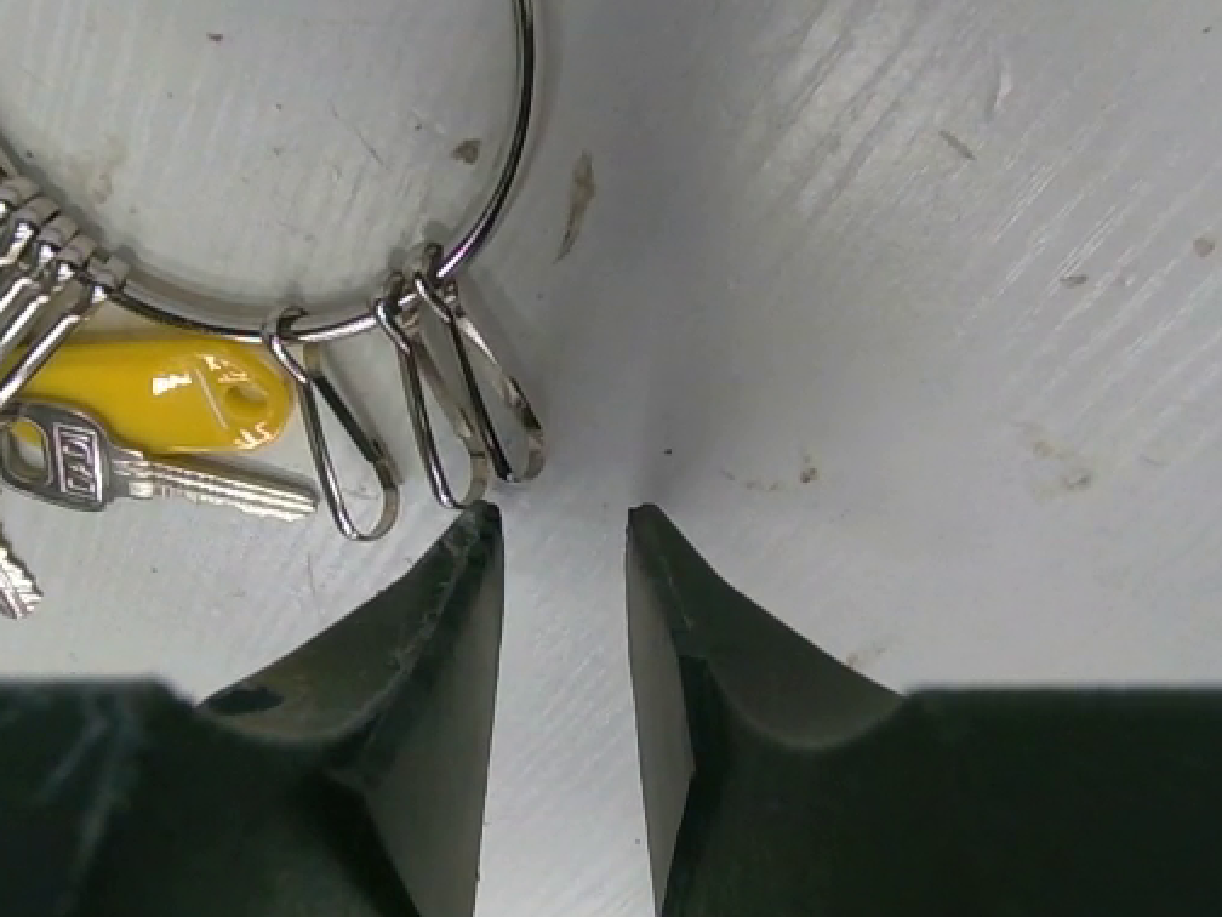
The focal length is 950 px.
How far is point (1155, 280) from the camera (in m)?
0.130
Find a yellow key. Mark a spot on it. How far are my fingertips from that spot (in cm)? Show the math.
Where the fingertips would meet: at (564, 521), depth ~ 14.9 cm
Yellow key: at (158, 403), depth ~ 14.7 cm
Forward = object depth - fingertip depth = 14.7 - 14.9 = -0.2 cm
Right of the fingertips ~ -6.4 cm
Down from the fingertips ~ -1.8 cm
Distance = sqrt(forward**2 + right**2 + down**2) = sqrt((-0.2)**2 + (-6.4)**2 + (-1.8)**2) = 6.7 cm
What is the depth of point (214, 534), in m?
0.165
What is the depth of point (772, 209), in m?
0.129
